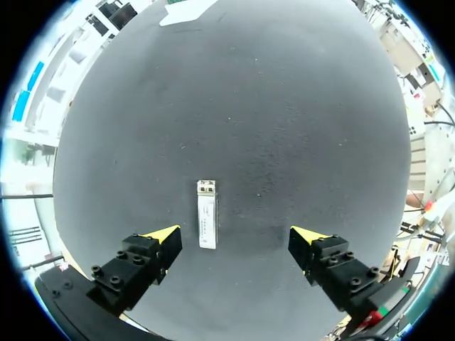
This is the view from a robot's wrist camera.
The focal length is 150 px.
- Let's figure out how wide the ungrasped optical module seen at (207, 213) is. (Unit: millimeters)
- Approximately 15 millimeters.
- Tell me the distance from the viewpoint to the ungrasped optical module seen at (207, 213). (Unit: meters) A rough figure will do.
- The depth is 0.11 meters.
